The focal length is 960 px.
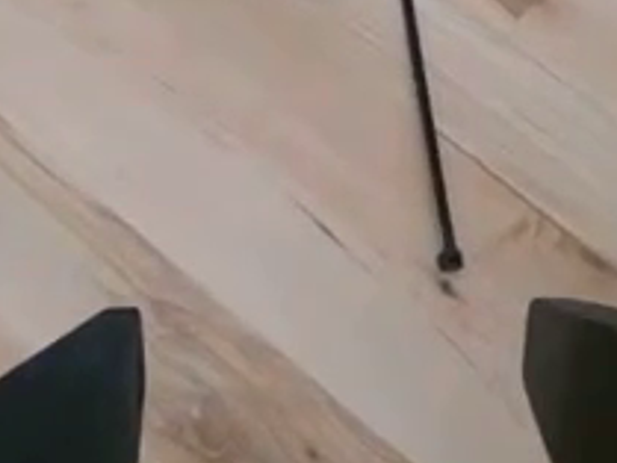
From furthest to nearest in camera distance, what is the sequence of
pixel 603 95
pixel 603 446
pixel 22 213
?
pixel 603 95
pixel 22 213
pixel 603 446

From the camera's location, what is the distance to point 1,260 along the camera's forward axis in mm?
272

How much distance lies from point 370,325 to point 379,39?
9.4cm

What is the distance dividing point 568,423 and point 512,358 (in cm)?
19.4

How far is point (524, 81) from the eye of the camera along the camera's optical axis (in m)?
0.316

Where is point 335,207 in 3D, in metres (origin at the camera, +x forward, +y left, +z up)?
(0.294, -0.008, 0.008)

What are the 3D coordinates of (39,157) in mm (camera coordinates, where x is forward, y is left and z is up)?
(281, 81, 22)

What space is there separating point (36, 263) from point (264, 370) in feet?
0.238

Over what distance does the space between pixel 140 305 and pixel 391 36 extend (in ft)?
0.393

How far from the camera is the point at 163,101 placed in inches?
11.53

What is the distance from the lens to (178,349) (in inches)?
10.82

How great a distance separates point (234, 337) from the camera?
0.278 meters

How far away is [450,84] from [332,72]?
0.128 feet

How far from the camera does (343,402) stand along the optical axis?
279mm

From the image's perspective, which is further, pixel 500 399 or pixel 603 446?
pixel 500 399

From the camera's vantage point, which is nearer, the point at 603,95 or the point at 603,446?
the point at 603,446

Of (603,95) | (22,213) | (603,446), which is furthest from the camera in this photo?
(603,95)

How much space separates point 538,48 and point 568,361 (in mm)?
238

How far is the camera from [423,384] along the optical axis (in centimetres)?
28.4

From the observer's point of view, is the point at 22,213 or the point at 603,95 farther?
the point at 603,95

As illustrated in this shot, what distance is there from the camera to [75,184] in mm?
282

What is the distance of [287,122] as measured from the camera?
29.8cm

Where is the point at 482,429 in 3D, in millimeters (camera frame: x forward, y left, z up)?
(284, -50, -57)
